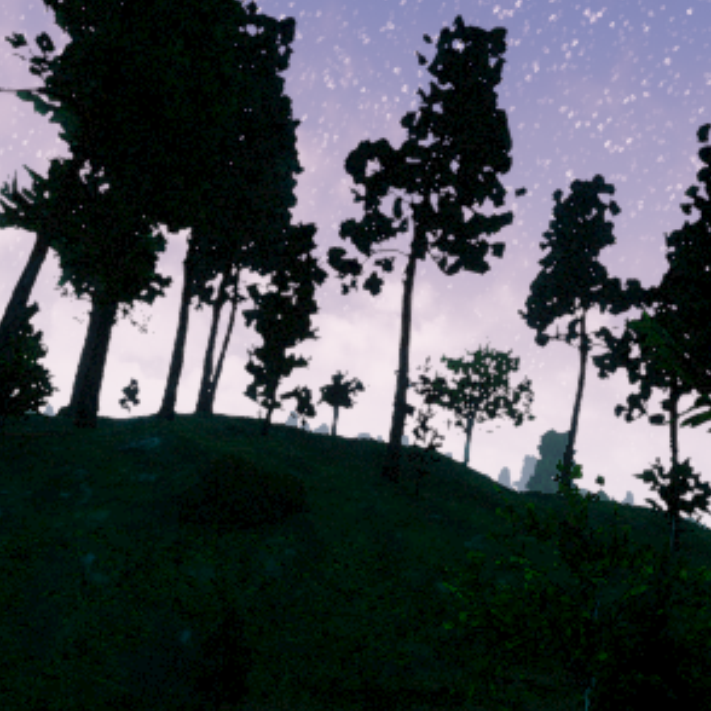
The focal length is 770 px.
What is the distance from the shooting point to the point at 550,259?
7228 centimetres

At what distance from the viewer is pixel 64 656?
28.7 m

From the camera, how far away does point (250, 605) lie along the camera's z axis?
33323 mm

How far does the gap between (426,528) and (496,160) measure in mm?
28036

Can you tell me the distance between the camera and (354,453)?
58.1 metres

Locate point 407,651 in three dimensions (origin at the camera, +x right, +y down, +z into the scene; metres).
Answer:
(2.14, 11.44, 30.94)

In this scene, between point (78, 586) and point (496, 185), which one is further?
point (496, 185)

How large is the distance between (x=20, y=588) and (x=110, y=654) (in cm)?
593

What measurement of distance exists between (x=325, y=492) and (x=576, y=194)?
141ft

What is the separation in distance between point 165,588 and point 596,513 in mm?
39782

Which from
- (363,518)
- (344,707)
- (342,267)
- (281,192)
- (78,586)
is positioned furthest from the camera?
(281,192)

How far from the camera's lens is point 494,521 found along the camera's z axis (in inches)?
1802

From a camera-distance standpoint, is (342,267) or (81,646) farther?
(342,267)

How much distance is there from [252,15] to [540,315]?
122 ft

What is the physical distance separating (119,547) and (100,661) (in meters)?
7.23

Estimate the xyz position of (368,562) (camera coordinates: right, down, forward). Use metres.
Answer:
(0.76, 9.68, 37.42)

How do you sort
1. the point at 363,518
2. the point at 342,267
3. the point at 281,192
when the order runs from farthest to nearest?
the point at 281,192, the point at 342,267, the point at 363,518

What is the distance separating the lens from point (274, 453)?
4985 centimetres

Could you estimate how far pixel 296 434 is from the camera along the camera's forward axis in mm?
60248

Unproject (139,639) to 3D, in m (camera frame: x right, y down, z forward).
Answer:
(-7.86, 10.37, 29.84)

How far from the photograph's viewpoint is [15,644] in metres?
29.1

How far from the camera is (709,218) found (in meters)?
49.9

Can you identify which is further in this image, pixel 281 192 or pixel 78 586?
pixel 281 192
